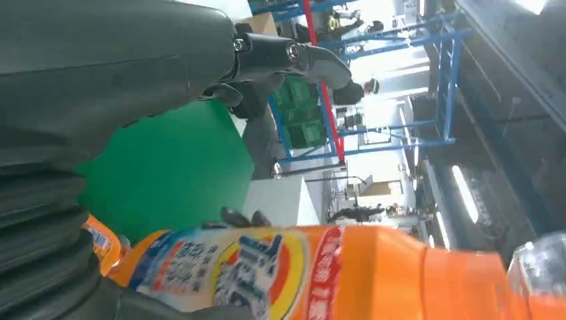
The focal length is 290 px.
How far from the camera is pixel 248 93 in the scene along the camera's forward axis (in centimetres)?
87.1

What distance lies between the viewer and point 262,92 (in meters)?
0.928
